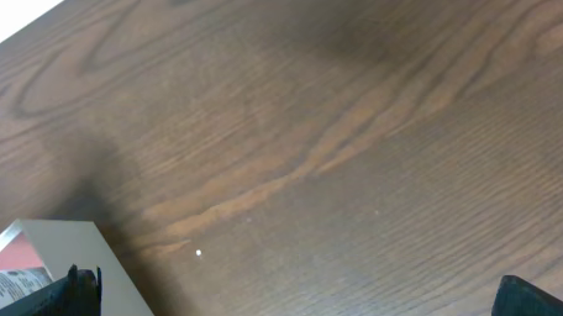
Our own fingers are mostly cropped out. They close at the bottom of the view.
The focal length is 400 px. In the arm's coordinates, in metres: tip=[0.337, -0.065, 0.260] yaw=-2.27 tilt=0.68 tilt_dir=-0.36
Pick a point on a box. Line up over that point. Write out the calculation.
Box: pixel (53, 245)
Going straight down, the gripper lands at: (378, 259)
Error right in the picture: about -0.279 m
Error up in the picture: about 0.011 m
Picture right, in the arm's axes = (cos(yaw), sin(yaw)) = (cos(-2.27), sin(-2.27)) = (-0.644, -0.765)
Picture up, in the arm's axes = (-sin(yaw), cos(yaw)) = (0.765, -0.644)
Move = error right * picture right + error up * picture up = -0.279 * (-0.644, -0.765) + 0.011 * (0.765, -0.644) = (0.188, 0.206) m
New position = tip + move = (0.337, -0.065) + (0.188, 0.206) = (0.525, 0.141) m
Length of the move = sqrt(0.188^2 + 0.206^2) = 0.279 m
Lined up to begin with (within 0.02 m)? 0.279 >= 0.02, so no
